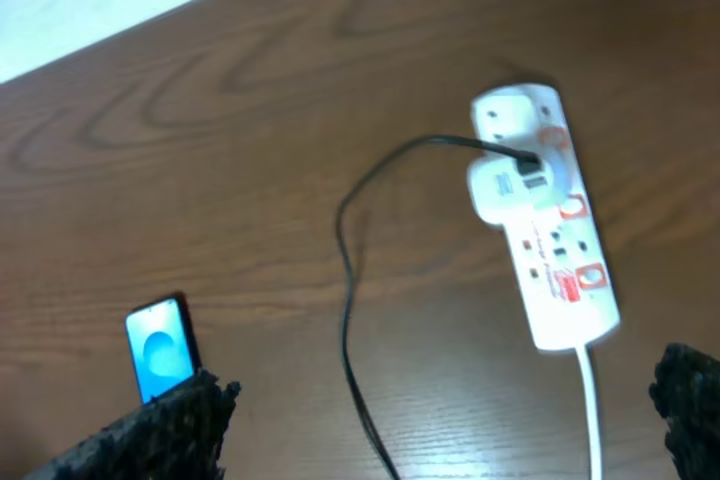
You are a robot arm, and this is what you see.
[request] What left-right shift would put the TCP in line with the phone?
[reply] Left: 26.5 centimeters
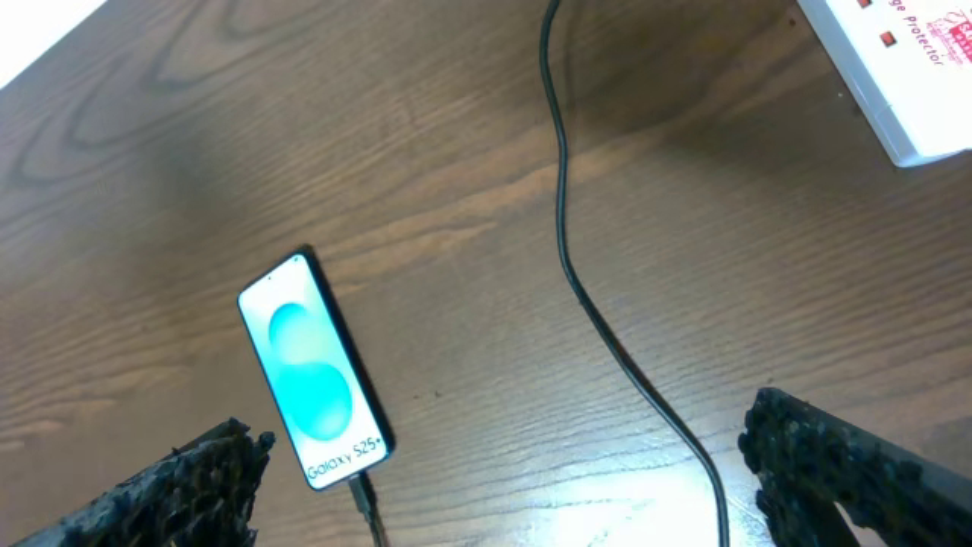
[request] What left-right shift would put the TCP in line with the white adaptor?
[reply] Right: 19.0 centimeters
